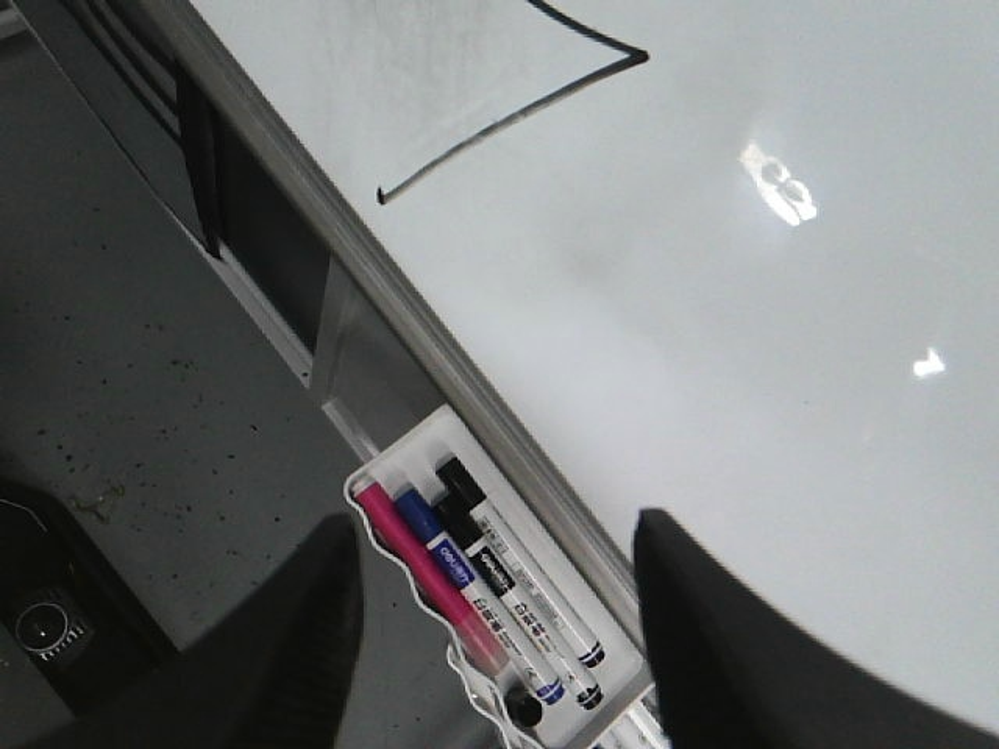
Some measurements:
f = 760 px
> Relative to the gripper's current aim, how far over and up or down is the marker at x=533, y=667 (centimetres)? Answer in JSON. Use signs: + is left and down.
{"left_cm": -1.8, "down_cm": 24.1}
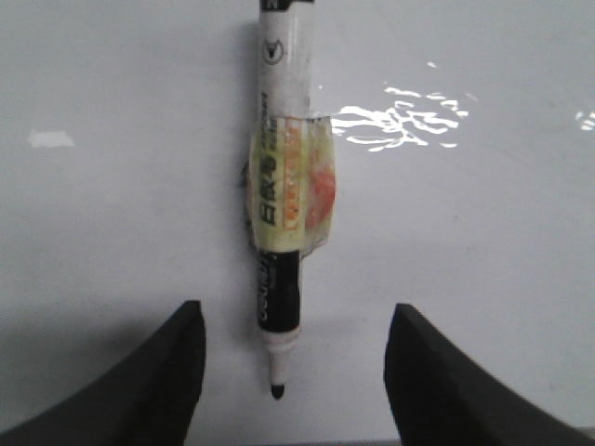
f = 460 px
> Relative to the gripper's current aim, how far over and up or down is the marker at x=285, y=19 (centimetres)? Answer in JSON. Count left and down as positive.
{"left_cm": 0.2, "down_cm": -7.5}
